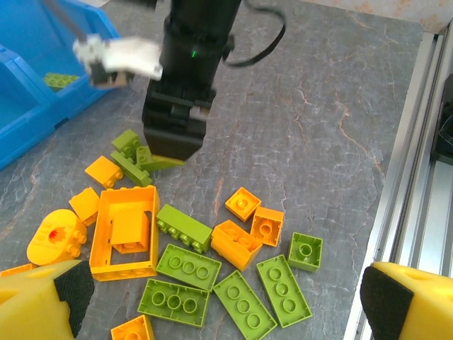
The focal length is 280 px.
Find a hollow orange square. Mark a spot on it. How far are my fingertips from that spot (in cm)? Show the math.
Where the fingertips would meet: at (226, 273), depth ≈ 9.4 cm
Hollow orange square: at (99, 237), depth ≈ 30.2 cm
Ahead = object depth - fingertip depth = 30.2 - 9.4 = 20.8 cm
Right of the fingertips ≈ -13.6 cm
Down from the fingertips ≈ 3.8 cm
Straight-line distance = sqrt(ahead^2 + right^2 + down^2) = sqrt(20.8^2 + (-13.6)^2 + 3.8^2) = 25.1 cm
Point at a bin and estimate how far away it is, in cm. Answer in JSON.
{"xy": [28, 113], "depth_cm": 37.8}
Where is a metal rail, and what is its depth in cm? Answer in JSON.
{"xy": [417, 163], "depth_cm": 37.7}
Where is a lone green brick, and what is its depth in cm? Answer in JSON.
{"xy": [62, 79], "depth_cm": 47.1}
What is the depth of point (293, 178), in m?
0.369
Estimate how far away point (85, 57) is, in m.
0.251
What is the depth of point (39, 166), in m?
0.396
